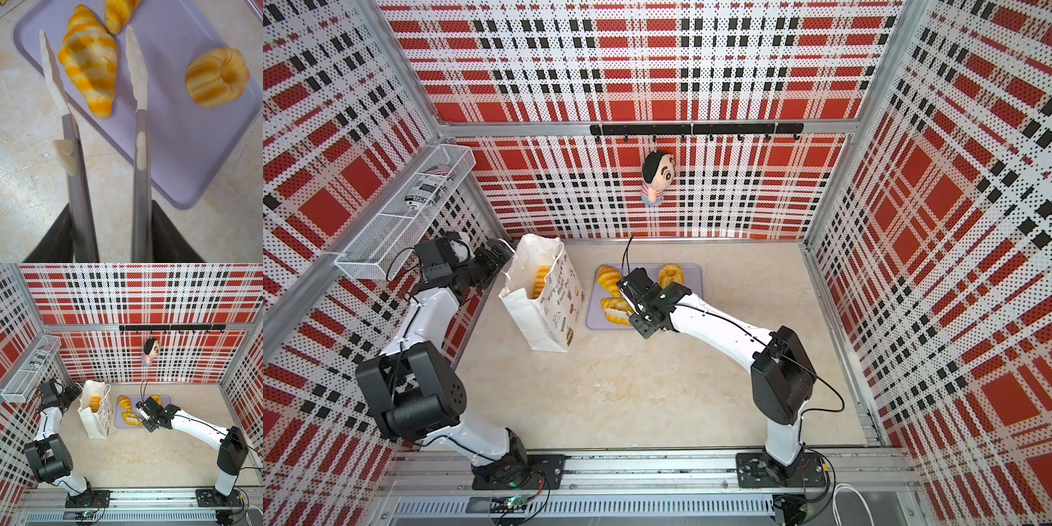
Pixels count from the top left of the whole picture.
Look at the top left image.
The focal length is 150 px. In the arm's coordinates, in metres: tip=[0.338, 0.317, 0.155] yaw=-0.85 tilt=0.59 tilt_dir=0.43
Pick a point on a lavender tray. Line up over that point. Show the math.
Lavender tray: at (183, 148)
Spot straight below the gripper: (93, 172)
Error right in the picture: about 0.156 m
Error up in the picture: about 0.036 m
Picture right, in the arm's axes = (cos(yaw), sin(yaw)) = (cos(-0.85), sin(-0.85)) = (0.660, -0.751)
Picture up, in the arm's axes = (-sin(yaw), cos(yaw)) = (0.751, 0.660)
Move = error right * picture right + error up * picture up = 0.156 * (0.660, -0.751) + 0.036 * (0.751, 0.660) = (0.130, -0.093) m
Target = tip + move = (0.338, 0.317) + (0.130, -0.093) = (0.468, 0.224) m
Distance to move = sqrt(0.130^2 + (-0.093)^2) = 0.160 m
Already lined up (within 0.02 m)? 0.160 >= 0.02, so no
